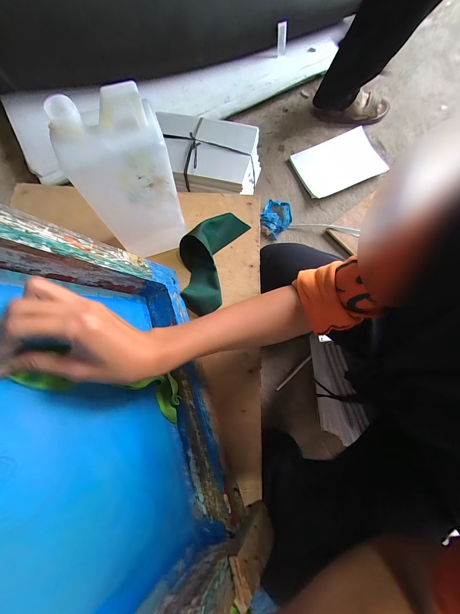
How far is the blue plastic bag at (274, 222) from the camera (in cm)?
83.5
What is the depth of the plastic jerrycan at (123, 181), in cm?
30.3
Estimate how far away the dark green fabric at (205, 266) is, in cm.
39.0
